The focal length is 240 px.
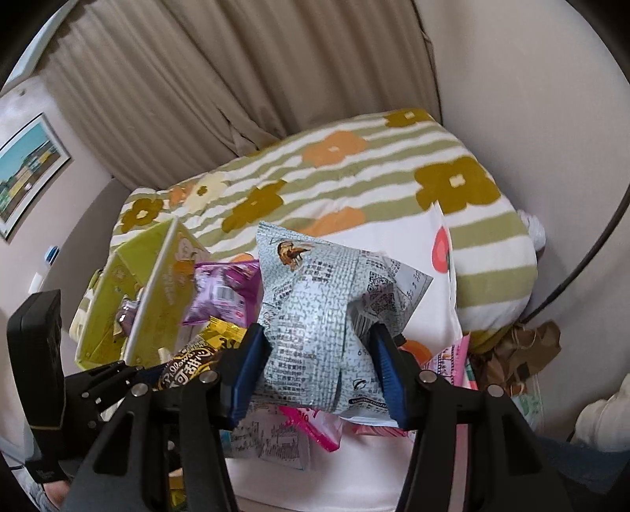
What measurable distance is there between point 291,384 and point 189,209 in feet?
3.98

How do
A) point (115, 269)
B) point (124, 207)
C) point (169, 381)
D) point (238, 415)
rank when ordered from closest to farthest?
point (238, 415) → point (169, 381) → point (115, 269) → point (124, 207)

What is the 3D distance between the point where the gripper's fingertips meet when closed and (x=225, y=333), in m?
0.12

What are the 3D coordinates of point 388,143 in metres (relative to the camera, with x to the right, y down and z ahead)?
(0.291, -0.499, 0.836)

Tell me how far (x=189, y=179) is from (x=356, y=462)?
5.435 feet

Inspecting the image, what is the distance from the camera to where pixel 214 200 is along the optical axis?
105.3cm

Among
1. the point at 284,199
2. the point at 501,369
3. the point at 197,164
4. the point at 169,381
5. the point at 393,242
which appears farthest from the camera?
the point at 197,164

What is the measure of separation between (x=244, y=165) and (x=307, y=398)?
1.25m

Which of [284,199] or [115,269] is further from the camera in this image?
[284,199]

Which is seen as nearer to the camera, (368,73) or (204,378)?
(204,378)

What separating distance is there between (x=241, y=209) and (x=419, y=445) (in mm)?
953

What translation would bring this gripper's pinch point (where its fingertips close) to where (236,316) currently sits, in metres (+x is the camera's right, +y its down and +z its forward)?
(-0.105, 0.026, 0.174)

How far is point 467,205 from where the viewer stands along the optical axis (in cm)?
52.9

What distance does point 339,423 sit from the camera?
182 millimetres

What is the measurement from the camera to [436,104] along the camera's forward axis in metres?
0.95

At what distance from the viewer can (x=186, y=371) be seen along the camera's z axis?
0.520 feet

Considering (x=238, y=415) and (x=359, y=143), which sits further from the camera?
(x=359, y=143)

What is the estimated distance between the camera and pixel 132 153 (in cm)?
114.4

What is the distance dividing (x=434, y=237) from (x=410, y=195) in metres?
0.37

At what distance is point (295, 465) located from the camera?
0.656 ft

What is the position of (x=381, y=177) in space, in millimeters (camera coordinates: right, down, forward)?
(214, -296, 726)

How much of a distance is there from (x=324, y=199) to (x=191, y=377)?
67.6 centimetres

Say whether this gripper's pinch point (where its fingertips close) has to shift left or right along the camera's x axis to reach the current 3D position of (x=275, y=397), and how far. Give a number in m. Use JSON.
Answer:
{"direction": "left", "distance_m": 0.019}

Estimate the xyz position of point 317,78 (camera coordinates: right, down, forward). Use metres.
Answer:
(0.009, -0.977, 0.954)

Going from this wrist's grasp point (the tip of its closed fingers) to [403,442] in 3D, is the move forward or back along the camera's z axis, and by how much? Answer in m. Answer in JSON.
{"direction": "forward", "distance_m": 0.063}

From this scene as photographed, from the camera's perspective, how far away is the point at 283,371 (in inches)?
3.74

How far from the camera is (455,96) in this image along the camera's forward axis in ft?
2.46
